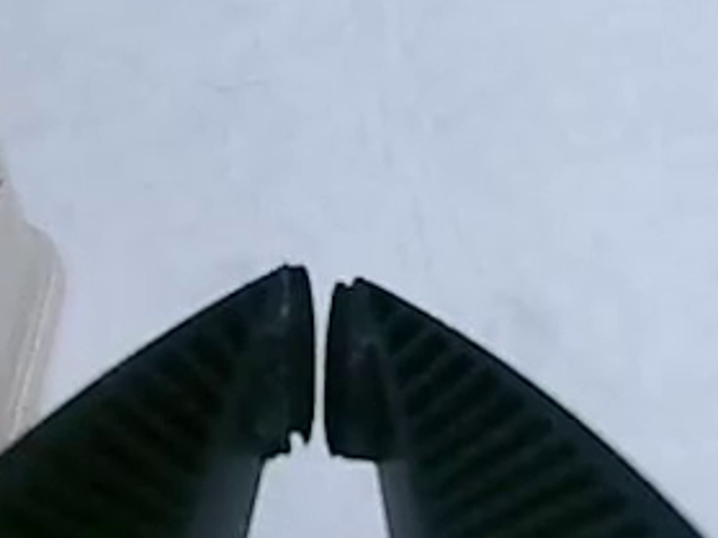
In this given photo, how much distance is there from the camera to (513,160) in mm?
276

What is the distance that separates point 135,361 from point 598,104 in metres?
0.189

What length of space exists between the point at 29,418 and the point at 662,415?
0.424 ft

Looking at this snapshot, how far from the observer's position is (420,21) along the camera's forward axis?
29.9cm

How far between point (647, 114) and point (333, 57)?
3.16 inches

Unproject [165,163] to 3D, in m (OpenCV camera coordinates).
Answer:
(-0.046, -0.025, 0.277)

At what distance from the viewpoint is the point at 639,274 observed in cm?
25.9

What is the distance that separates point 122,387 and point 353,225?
0.501ft

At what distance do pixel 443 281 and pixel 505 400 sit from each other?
14.2 cm

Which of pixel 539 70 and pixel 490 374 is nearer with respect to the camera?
pixel 490 374

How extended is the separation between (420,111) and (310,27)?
0.040 m

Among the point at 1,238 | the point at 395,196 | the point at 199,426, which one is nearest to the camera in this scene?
the point at 199,426

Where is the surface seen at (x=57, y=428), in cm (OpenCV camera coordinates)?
(-2.8, 1.5, 11.1)

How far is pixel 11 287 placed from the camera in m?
0.232

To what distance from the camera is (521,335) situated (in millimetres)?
252

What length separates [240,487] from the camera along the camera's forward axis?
0.116 m

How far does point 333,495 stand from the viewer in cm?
23.4

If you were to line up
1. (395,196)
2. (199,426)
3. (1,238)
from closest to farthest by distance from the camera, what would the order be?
(199,426) < (1,238) < (395,196)

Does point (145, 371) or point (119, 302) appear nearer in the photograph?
point (145, 371)

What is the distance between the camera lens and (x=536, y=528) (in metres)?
0.098

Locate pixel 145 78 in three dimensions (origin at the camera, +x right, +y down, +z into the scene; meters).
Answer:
(-0.054, -0.048, 0.290)

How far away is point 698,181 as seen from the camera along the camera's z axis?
27.2 centimetres

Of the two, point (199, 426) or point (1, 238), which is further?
point (1, 238)
